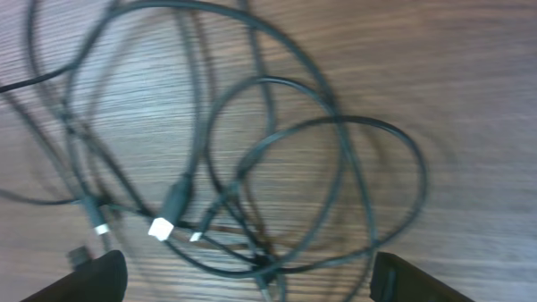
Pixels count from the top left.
To grasp the small plug at (180, 195), the jaws have to slide left.
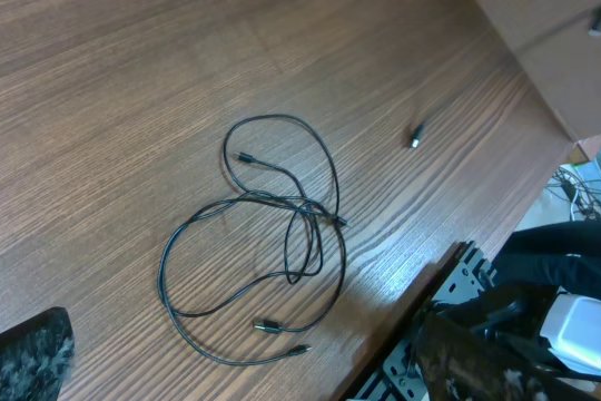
To grasp the small plug at (269, 326), the jaws have to slide right.
